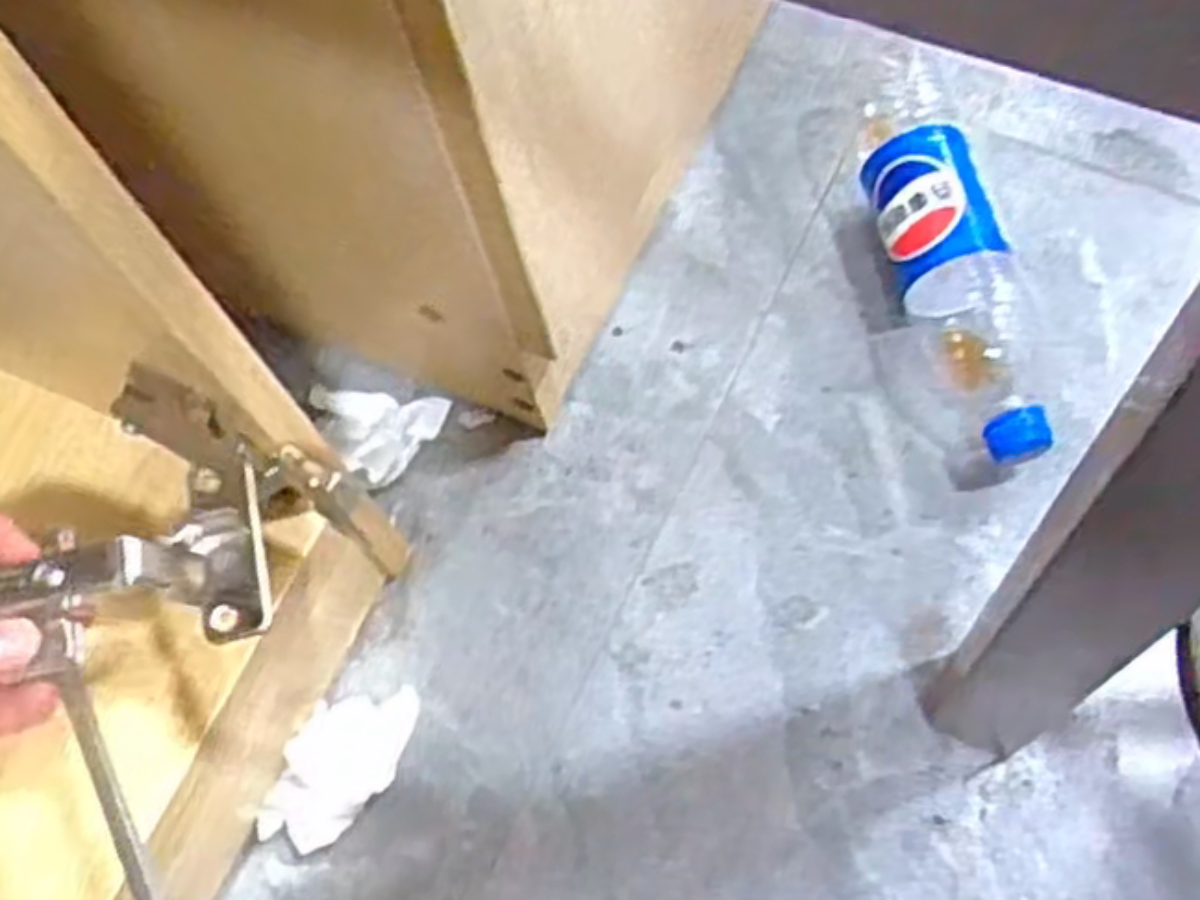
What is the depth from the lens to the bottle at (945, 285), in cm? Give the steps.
Opposite edges: (894, 110), (974, 458)
Real span parallel to the image plane ≈ 17.7 cm
Span in the image = sqrt((974 - 894)^2 + (458 - 110)^2) = 357 px
Focal length ≈ 1220 px
Depth = focal length * real span / span in the image = 1220 * 17.7 / 357 = 60.5 cm
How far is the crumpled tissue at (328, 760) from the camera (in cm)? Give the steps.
Opposite edges: (412, 685), (286, 837)
Real span parallel to the image plane ≈ 9.1 cm
Span in the image = sqrt((412 - 286)^2 + (837 - 685)^2) = 197 px
Depth = focal length * real span / span in the image = 1220 * 9.1 / 197 = 56.4 cm
